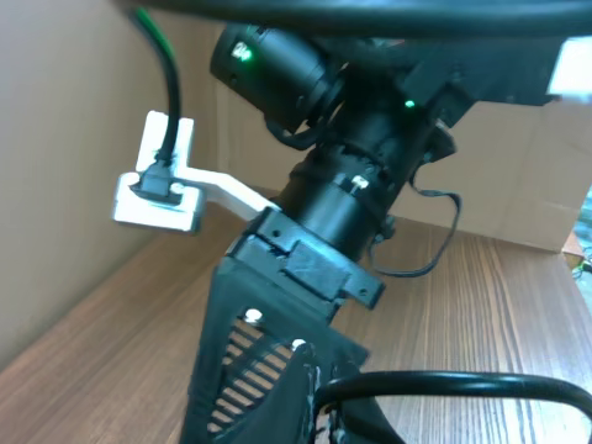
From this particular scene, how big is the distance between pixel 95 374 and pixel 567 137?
2.814 feet

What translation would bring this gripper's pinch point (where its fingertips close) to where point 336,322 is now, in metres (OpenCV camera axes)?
(0.056, 0.119, 0.511)

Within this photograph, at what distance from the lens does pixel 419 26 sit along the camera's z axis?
0.315ft

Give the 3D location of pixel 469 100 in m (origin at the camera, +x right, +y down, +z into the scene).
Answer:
(0.082, -0.058, 0.183)

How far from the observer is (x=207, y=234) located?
2.579 feet

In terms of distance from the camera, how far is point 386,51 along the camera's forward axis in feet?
0.605

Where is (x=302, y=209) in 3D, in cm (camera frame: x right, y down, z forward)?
(0.4, -0.6, 19.7)

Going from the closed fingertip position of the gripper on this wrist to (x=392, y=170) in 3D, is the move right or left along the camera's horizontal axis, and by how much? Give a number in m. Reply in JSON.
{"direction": "right", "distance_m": 0.045}

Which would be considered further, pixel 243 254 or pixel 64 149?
pixel 64 149

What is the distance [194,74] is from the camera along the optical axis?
2.612ft

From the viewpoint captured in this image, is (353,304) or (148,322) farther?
(353,304)

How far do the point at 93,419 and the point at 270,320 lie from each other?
16.46 inches

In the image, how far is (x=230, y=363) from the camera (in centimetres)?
15.6

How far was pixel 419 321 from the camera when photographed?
0.618 metres

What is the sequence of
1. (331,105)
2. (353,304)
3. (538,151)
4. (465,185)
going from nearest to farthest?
(331,105) < (353,304) < (538,151) < (465,185)

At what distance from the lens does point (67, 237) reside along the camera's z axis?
1.915ft

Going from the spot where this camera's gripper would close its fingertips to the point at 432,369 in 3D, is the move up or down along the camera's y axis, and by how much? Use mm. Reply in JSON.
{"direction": "down", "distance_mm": 172}

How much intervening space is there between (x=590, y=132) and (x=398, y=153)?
70.0cm

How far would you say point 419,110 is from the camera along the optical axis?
196mm

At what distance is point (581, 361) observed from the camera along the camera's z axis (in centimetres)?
56.0

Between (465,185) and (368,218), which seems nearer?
(368,218)

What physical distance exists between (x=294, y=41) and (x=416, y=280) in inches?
22.80

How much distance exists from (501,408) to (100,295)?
1.942ft

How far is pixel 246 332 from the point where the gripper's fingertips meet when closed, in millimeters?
66

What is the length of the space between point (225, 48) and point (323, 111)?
5.9 centimetres

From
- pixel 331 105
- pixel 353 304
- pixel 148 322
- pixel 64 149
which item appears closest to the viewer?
pixel 331 105

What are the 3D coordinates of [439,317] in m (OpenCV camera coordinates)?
(0.231, 0.154, 0.626)
